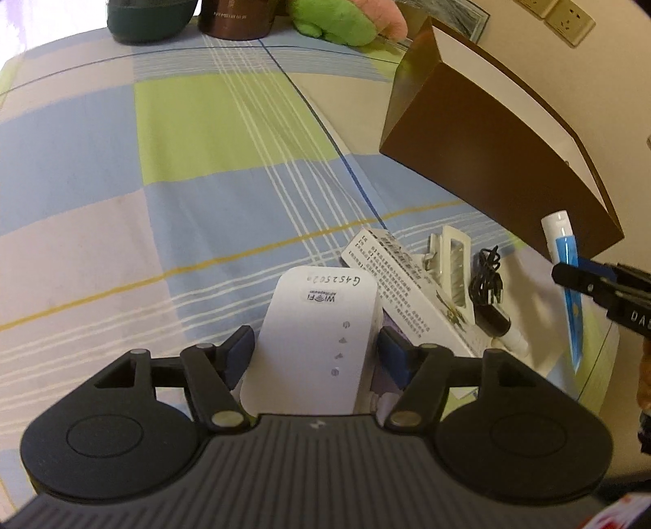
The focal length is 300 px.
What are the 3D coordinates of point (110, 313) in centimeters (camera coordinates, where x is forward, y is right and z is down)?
(14.5, -12.1, 3.1)

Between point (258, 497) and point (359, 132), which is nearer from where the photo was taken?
point (258, 497)

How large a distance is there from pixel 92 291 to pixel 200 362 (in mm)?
116

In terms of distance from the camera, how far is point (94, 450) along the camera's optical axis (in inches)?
1.58

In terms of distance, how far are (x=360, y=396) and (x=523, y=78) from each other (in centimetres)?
64.6

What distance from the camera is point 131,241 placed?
0.17 meters

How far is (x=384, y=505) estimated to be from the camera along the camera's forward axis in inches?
1.47

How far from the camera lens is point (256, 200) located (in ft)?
0.70

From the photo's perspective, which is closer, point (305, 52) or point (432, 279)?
point (432, 279)

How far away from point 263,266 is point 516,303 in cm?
25.9

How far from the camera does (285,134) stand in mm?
257

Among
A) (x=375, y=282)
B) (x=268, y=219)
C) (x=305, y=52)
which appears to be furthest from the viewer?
(x=305, y=52)

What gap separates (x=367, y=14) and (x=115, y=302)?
0.46 metres

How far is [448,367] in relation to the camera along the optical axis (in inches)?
3.34

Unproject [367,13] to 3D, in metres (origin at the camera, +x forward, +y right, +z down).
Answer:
(0.325, 0.071, -0.353)

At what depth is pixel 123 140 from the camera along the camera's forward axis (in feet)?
0.64

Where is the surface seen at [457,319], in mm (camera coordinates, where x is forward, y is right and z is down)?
(175, 88, 37)

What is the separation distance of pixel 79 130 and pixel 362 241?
0.833 ft

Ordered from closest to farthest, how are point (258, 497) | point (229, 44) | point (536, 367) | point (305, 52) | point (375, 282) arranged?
point (258, 497) < point (375, 282) < point (536, 367) < point (229, 44) < point (305, 52)

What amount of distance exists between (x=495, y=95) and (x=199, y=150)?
453mm

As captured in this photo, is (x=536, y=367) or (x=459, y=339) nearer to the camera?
(x=459, y=339)

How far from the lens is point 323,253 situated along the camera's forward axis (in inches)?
8.48

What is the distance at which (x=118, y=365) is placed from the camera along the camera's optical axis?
0.08 meters
